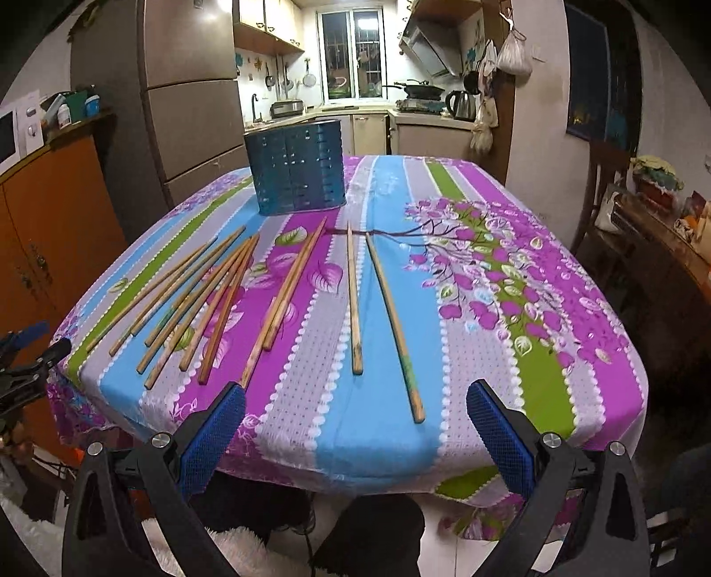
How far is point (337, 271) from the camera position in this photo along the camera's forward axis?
0.937 ft

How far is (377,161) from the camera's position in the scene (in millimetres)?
651

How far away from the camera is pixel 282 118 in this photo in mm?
2310

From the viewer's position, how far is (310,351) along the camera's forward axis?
20.9cm

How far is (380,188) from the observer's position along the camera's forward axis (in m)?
0.475

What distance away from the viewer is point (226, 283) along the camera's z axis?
280mm

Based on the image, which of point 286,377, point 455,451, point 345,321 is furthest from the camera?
point 345,321

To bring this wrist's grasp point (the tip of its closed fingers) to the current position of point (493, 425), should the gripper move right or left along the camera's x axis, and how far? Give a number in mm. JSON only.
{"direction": "right", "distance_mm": 49}

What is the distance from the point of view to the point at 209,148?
2.799ft

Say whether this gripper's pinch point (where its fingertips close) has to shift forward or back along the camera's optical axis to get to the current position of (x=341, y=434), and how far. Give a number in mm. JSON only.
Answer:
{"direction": "forward", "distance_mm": 27}

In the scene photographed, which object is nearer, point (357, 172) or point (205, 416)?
point (205, 416)

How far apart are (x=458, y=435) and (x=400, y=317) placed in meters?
0.112

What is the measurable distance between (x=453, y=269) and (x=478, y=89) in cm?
141.6

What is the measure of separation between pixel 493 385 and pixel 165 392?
0.840 ft

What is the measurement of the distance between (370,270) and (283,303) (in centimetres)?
9.6

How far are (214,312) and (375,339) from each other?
0.535 feet

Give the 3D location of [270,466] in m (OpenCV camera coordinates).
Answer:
(-0.064, 0.125, 0.175)

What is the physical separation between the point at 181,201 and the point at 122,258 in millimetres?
502

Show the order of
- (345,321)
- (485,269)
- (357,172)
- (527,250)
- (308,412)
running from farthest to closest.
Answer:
(357,172) > (527,250) > (485,269) > (345,321) > (308,412)

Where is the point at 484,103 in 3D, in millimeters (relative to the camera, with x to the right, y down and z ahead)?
(685, -1048, 1031)

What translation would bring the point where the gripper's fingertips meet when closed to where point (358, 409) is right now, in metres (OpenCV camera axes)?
(0.002, 0.033, 0.041)

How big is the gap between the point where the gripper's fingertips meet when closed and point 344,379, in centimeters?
6.2

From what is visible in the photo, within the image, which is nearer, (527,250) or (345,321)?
(345,321)

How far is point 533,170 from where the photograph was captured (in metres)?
1.129

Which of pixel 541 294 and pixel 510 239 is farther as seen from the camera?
pixel 510 239

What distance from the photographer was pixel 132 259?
0.372m

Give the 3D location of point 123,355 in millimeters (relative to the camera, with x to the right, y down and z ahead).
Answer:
(-244, 56, 209)
